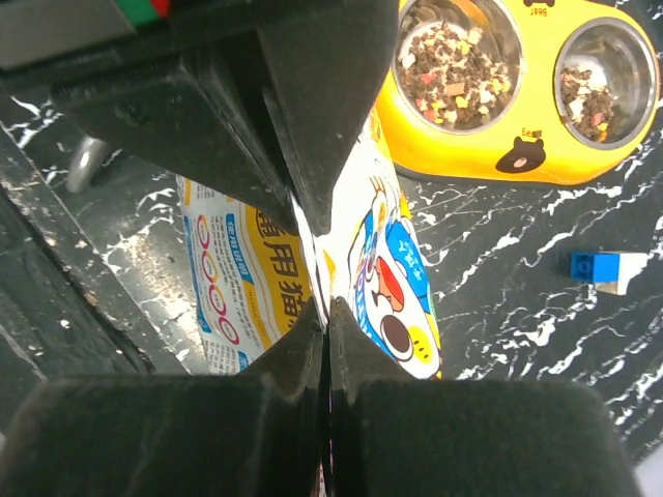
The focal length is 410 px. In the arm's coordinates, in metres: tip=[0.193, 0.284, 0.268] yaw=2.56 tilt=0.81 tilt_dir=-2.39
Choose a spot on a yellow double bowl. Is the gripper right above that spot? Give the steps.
Yellow double bowl: at (544, 36)
Going straight down, the gripper lands at: (266, 252)
Gap right in the image ≈ 0.270 m
Gap up in the image ≈ 0.213 m
Image right, in the arm's axes = (cos(yaw), sin(yaw)) = (cos(2.56), sin(2.56)) = (-0.836, 0.549)
Image up, in the arm's axes = (-sin(yaw), cos(yaw)) = (-0.549, -0.836)
Move = gap right · image right + gap up · image up = 0.270 · (-0.836, 0.549) + 0.213 · (-0.549, -0.836) = (-0.343, -0.030) m
Target = tip + move = (0.193, 0.284) + (-0.343, -0.030) = (-0.150, 0.254) m
Length of the move = √((-0.343)² + (-0.030)²) = 0.344 m
Lined up (within 0.02 m)? 0.344 ≥ 0.02, so no
